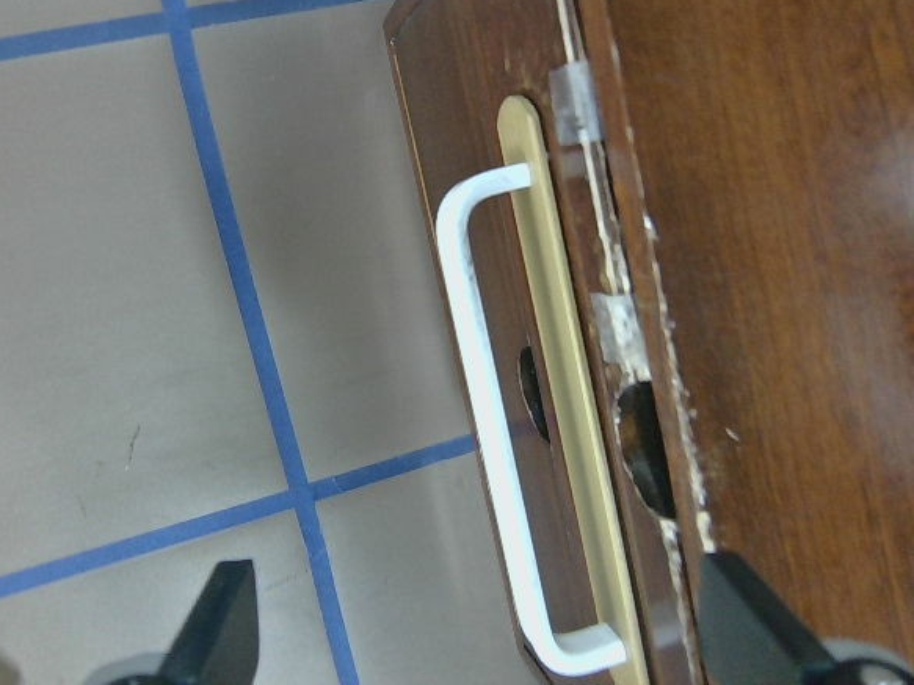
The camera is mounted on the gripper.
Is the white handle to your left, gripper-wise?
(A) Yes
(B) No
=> (B) No
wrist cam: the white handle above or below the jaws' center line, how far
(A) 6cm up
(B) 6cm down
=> (B) 6cm down
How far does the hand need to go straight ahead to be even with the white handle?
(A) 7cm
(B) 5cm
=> (A) 7cm
